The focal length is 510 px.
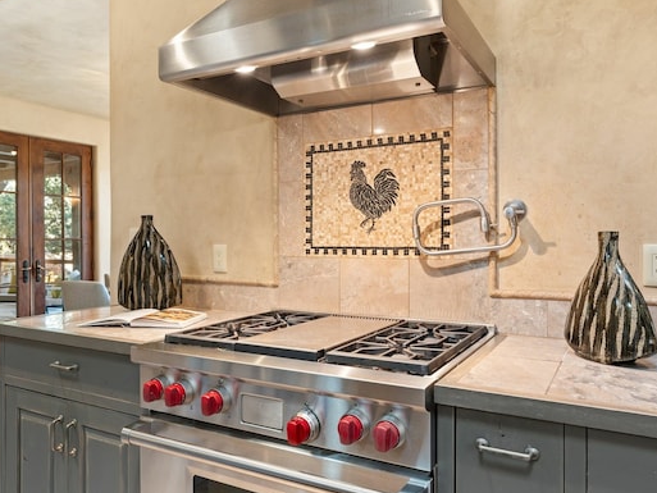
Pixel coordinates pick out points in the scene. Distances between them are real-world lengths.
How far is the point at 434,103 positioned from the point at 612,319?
835mm

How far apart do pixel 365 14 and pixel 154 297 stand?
52.6 inches

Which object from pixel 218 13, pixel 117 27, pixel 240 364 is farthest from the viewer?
pixel 117 27

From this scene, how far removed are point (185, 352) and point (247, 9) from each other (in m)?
0.91

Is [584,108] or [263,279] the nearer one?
[584,108]

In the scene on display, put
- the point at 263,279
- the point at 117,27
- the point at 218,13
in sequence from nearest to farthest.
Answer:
the point at 218,13
the point at 263,279
the point at 117,27

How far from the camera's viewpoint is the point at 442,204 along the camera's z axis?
153 cm

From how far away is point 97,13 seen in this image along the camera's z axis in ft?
10.3

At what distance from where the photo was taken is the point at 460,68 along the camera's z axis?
1.43 metres

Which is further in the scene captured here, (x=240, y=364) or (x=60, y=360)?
(x=60, y=360)

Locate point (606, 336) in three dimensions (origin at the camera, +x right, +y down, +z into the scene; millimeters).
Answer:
(621, 200, 1112)

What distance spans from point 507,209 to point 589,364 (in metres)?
0.51

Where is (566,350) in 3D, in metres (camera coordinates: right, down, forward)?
(0.60, 0.26, 1.27)

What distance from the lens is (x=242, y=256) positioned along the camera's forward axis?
202cm

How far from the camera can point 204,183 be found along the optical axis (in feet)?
6.95

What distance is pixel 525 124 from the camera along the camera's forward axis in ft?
4.83

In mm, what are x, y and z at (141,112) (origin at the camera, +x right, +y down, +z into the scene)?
(-832, -600, 2290)

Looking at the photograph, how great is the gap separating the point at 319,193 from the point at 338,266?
0.27m

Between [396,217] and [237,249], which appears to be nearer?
[396,217]

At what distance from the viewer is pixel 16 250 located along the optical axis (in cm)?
513

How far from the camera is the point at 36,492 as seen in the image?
67.7 inches

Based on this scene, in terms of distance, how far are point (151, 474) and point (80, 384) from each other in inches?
16.4

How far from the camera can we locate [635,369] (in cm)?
108
